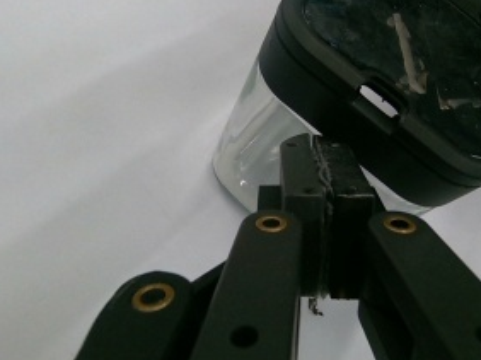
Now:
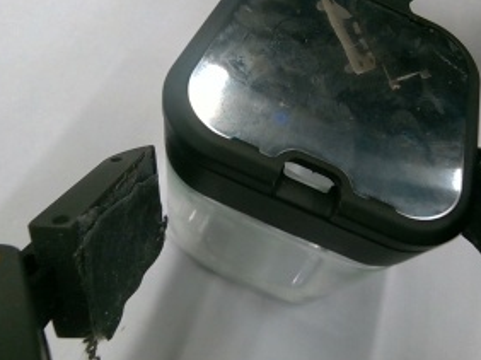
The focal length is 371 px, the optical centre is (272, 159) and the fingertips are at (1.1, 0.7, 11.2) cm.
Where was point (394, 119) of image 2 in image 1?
[455, 82]
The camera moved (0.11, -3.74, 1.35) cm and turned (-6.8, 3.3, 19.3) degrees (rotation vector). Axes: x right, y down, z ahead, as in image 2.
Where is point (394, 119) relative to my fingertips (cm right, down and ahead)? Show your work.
Same point in image 1: (455, 82)
Lens distortion: small
Corrected for the turn = (455, 82) rotated by (6.8, -3.3, -19.3) degrees = (393, -17)
Parallax in y = -17 - 119 = -136 px
Pixels from centre = -17 - 159 = -176 px
Depth = (focal length × move down - pixels from centre × move ahead) / parallax = (371 × (-3.74) - (-176) × 1.35) / (-136) = (-1387.54 - (-237.6)) / (-136) = -1149.94 / (-136) = 8.5 cm
Right of the camera = (x - centre x) × depth / focal length = (394 - 272) × 8.5 / 371 = 2.8 cm
Down from the camera = (y - centre y) × depth / focal length = (119 - 159) × 8.5 / 371 = -0.9 cm
Offset = (right, down, depth) - fingertips = (2.8, -0.9, 8.5) - (1.1, 0.7, 11.2) = (1.7, -1.6, -2.7) cm
Between the fingers? no
